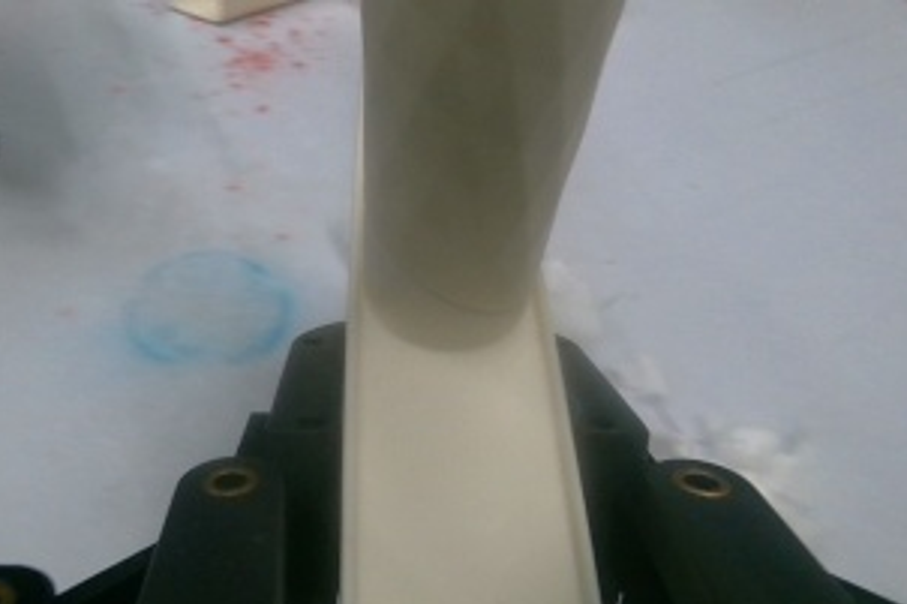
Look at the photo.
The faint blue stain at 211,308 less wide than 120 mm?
yes
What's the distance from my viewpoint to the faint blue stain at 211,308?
7.8 in
